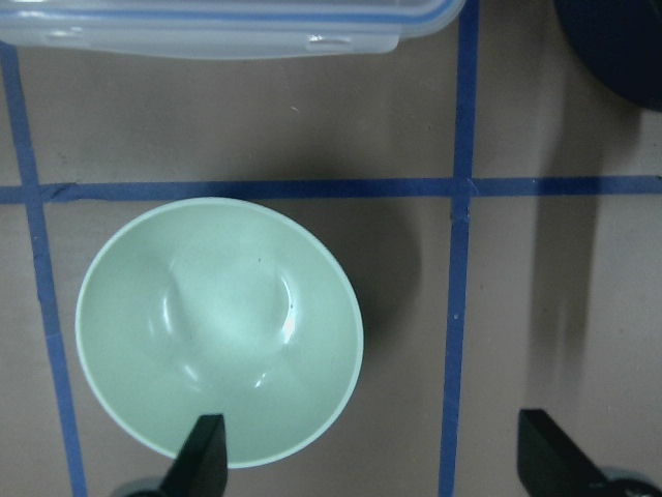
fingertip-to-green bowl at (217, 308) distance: 14.4 cm.
